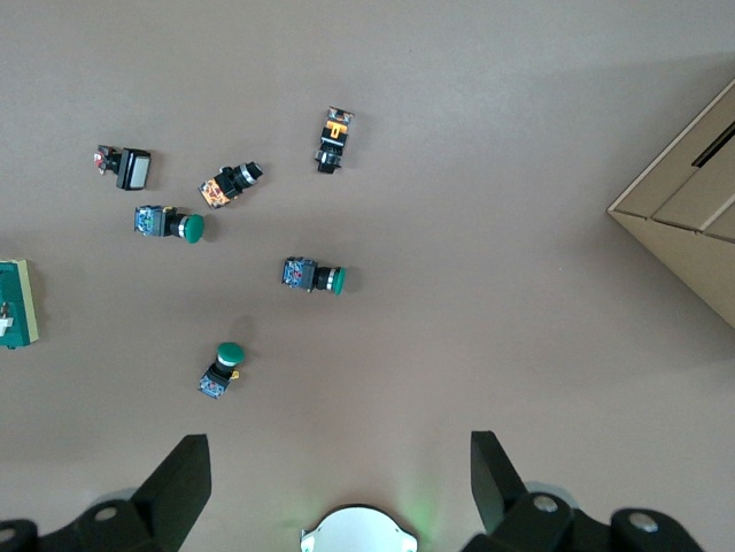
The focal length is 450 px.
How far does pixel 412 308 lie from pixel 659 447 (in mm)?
437

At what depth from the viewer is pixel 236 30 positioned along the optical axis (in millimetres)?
522

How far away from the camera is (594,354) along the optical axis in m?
0.624

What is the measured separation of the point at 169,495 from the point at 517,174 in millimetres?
535

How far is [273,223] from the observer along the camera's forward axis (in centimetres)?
58.6

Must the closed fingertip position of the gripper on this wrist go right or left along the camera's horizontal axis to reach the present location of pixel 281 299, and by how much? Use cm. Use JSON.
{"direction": "left", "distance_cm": 11.1}

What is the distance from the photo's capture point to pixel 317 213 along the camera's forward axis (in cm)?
58.0

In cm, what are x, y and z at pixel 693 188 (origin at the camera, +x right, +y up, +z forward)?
(33.1, 9.2, 45.1)

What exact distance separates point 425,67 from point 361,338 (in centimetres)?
36.0

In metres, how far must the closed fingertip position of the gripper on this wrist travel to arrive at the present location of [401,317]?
0.457

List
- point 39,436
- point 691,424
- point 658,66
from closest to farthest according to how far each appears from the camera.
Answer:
point 658,66 → point 691,424 → point 39,436

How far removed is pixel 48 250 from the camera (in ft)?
1.988

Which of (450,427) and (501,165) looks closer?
(501,165)

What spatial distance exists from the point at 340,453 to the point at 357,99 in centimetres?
51.0

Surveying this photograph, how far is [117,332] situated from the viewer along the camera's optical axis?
2.093 ft

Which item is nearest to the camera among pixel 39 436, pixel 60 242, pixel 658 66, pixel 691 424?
pixel 658 66

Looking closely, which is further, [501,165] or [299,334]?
[299,334]

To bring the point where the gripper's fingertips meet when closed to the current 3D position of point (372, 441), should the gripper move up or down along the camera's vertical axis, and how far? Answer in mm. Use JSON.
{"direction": "down", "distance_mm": 189}

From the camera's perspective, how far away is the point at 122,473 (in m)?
0.708

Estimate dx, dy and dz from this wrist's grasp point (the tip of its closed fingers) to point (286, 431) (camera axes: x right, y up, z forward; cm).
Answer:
(-11.7, -17.5, 51.2)

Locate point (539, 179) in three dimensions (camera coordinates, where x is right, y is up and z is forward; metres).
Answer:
(0.214, 0.124, 0.560)

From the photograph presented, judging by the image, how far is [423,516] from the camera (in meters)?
0.713

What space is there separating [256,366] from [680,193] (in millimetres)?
568

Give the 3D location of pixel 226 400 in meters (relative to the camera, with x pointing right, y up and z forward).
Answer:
(-0.215, -0.184, 0.664)

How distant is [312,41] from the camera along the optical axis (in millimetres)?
523

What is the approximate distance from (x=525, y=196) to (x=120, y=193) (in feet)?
1.731

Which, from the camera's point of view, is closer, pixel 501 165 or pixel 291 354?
pixel 501 165
